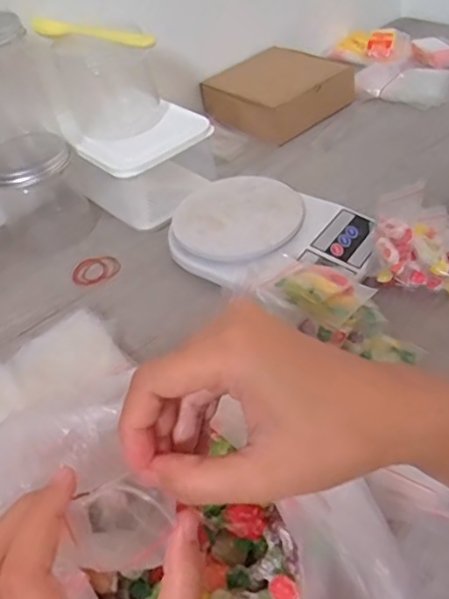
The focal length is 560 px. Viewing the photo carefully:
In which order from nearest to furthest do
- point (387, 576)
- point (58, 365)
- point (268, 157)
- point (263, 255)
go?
1. point (387, 576)
2. point (58, 365)
3. point (263, 255)
4. point (268, 157)

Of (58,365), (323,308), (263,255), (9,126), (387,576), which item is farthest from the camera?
(9,126)

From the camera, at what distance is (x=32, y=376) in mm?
481

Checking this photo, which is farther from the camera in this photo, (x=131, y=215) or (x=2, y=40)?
(x=131, y=215)

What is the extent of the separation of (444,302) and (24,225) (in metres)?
0.464

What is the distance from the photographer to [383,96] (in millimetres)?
769

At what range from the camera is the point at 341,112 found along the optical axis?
734mm

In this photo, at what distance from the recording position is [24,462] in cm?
28.1

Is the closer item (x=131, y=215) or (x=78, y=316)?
(x=78, y=316)

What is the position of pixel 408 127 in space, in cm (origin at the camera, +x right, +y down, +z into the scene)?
(25.1, -23.5, 72.8)

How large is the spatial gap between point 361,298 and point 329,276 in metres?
0.033

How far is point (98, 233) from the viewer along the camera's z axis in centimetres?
64.3

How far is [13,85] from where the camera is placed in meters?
0.564

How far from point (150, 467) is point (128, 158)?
1.381 feet

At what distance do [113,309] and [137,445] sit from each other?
1.108ft

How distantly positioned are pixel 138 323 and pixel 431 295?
26.7 centimetres

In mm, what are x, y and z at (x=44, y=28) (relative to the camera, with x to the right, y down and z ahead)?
(-192, -290, 587)

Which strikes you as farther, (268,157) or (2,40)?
(268,157)

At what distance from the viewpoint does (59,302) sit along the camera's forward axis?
1.886ft

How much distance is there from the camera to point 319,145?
2.303 feet

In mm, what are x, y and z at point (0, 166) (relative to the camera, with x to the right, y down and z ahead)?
(-229, -139, 585)

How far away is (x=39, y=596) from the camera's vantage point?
0.197 m

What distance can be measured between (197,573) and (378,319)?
28.3 cm
